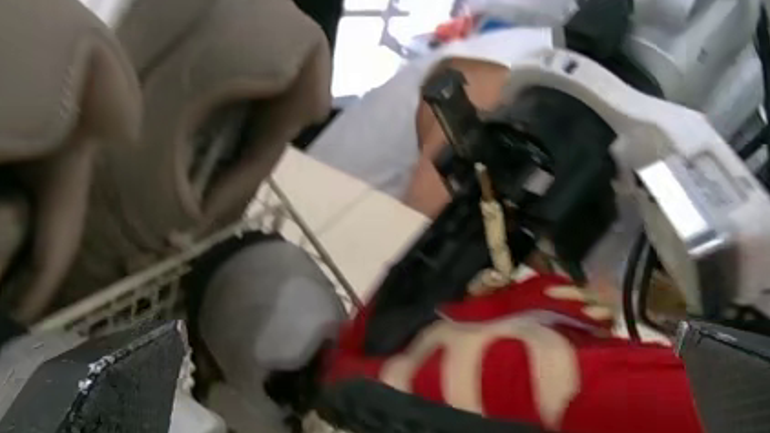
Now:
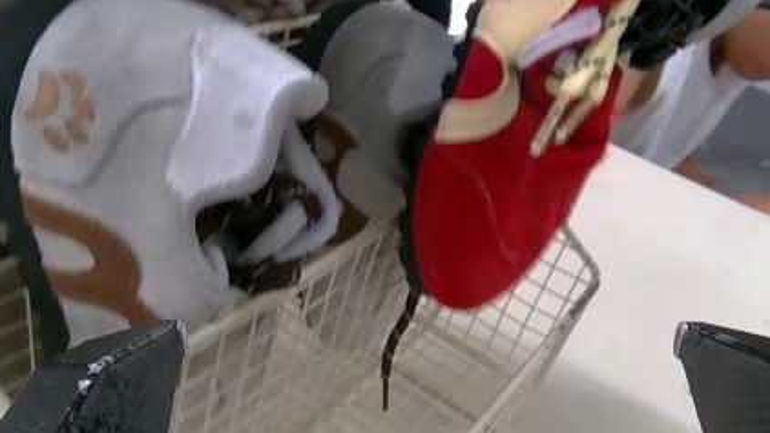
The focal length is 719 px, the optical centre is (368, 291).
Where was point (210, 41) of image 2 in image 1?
hidden
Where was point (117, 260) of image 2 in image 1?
out of view
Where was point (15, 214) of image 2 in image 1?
out of view
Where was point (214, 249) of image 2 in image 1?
out of view
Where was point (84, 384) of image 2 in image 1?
on the gripper
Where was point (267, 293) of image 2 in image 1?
out of view
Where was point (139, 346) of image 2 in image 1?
on the gripper
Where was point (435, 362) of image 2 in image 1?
out of view
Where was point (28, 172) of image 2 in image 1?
out of view
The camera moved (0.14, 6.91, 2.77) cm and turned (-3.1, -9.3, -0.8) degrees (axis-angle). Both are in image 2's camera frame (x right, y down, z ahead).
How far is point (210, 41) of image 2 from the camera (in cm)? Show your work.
Same point in image 1: hidden, so can't triangulate
Estimated depth ≈ 14.8 cm
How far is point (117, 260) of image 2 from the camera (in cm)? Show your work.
Same point in image 1: out of view, so can't triangulate
Estimated depth ≈ 15.9 cm
